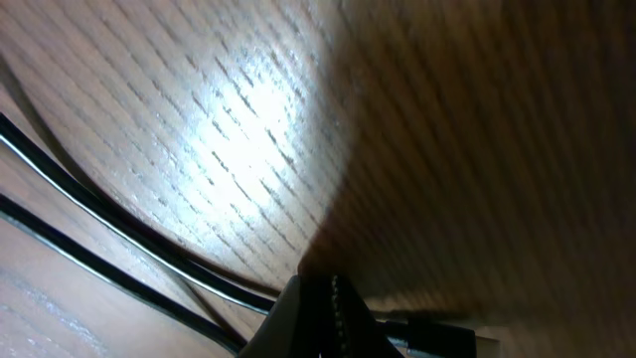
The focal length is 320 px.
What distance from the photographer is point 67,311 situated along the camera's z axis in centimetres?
12.8

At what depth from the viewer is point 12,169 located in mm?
90

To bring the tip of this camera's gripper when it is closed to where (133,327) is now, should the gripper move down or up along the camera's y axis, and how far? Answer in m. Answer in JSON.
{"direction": "down", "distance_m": 0.025}

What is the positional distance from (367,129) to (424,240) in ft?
0.11

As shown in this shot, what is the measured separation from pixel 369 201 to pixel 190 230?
0.05m

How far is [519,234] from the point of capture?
75 mm

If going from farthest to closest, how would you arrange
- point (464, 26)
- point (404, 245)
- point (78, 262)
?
point (78, 262), point (404, 245), point (464, 26)

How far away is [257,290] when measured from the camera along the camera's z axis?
0.10 m

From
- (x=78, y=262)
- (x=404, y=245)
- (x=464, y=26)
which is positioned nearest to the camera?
(x=464, y=26)

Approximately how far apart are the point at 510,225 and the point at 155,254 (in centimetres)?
9.8

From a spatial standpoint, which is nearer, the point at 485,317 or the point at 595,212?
the point at 595,212

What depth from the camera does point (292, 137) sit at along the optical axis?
0.235 ft

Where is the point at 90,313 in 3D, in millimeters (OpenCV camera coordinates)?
(-91, 53, 126)

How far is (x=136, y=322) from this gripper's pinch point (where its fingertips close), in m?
0.08

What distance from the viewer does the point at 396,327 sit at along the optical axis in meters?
0.09

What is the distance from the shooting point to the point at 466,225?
7.6 centimetres

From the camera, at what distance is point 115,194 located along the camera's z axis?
89mm

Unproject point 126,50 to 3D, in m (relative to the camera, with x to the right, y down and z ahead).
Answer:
(-0.040, -0.027, 0.067)

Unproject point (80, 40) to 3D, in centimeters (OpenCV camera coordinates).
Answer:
(-5.0, -2.9, 6.7)

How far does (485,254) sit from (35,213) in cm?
13.1

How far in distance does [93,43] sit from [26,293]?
116 millimetres

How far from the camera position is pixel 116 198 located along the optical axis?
9.0cm

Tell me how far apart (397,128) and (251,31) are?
34mm

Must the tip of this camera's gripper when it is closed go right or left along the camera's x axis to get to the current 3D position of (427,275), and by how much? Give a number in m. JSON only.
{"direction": "right", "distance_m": 0.029}

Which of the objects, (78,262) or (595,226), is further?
(78,262)

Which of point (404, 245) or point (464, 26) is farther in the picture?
point (404, 245)

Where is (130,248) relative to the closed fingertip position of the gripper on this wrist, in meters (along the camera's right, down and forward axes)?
(-0.059, -0.012, 0.005)
